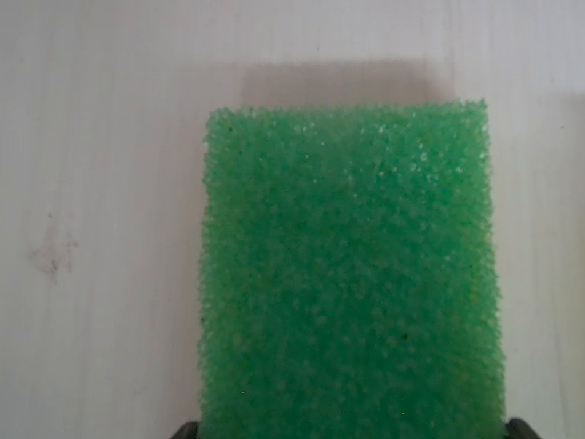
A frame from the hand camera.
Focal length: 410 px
the point at [312, 79] camera range (cm): 12.3
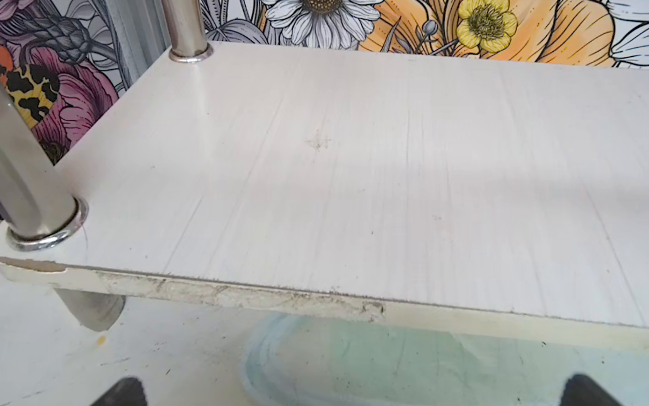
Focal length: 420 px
the point at [234, 277] camera range (cm): 17.5
